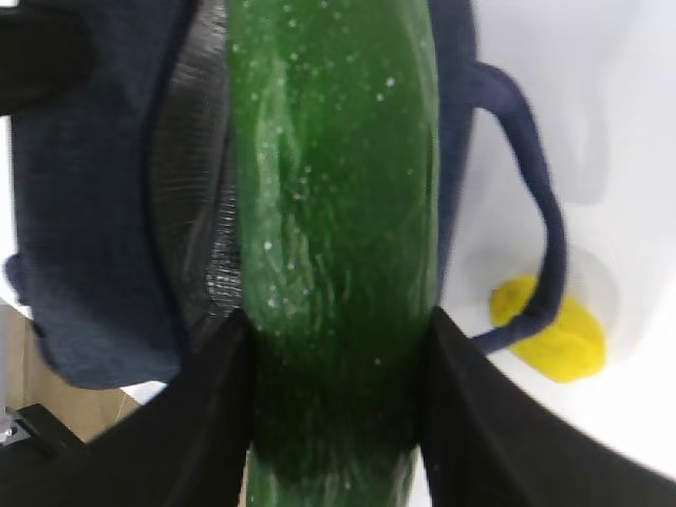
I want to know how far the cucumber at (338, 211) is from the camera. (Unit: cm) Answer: About 9.1 centimetres
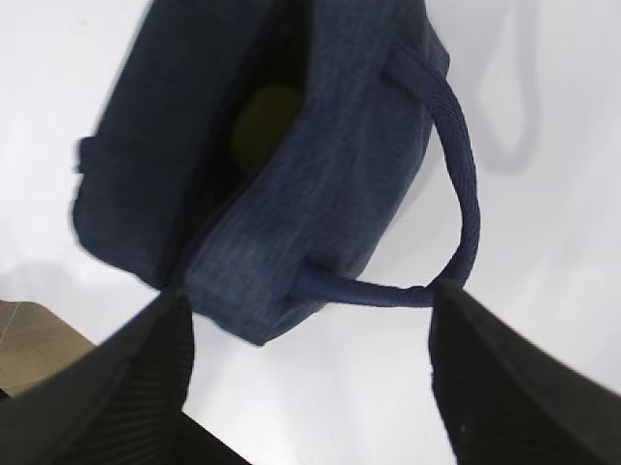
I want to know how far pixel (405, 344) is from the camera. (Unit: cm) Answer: About 38.5 centimetres
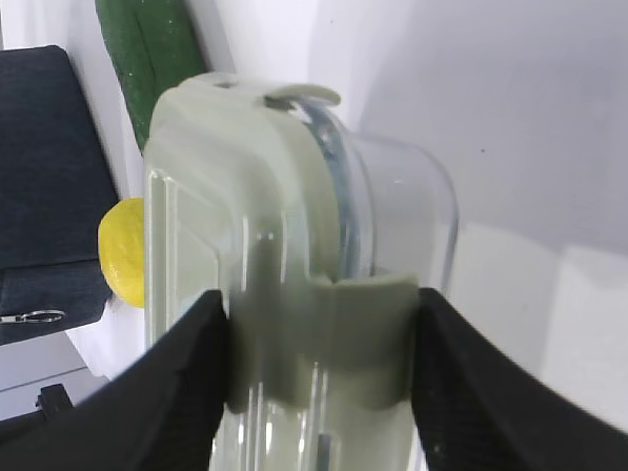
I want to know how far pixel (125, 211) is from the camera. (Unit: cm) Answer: About 30.9 centimetres
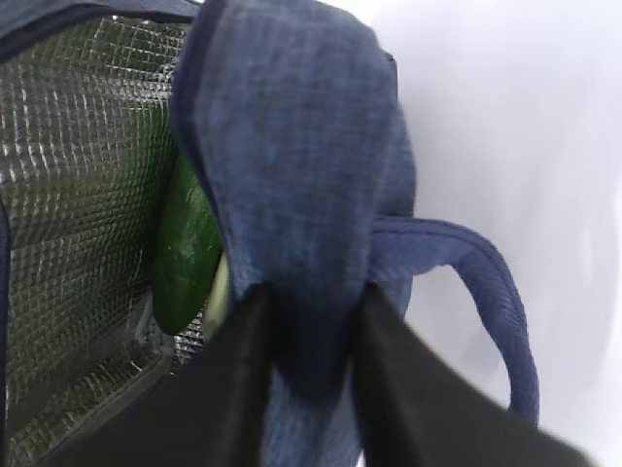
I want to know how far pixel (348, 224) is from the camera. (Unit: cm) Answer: About 10.8 centimetres
